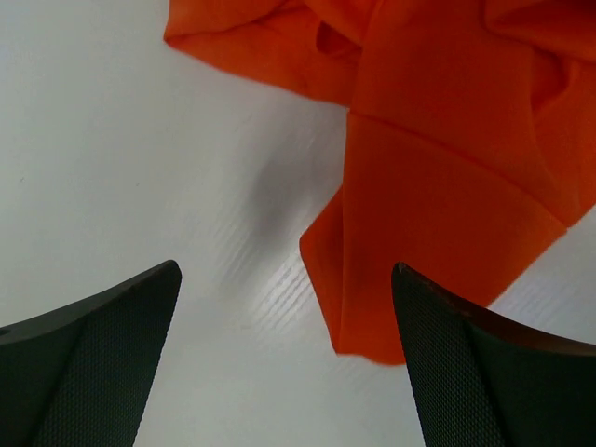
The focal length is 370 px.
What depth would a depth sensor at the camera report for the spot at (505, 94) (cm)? About 14.6 centimeters.
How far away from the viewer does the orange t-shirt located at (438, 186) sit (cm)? About 15.5 centimeters.
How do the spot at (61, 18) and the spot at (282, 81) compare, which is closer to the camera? The spot at (282, 81).
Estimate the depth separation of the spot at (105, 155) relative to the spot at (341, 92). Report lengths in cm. About 5.0 centimeters.
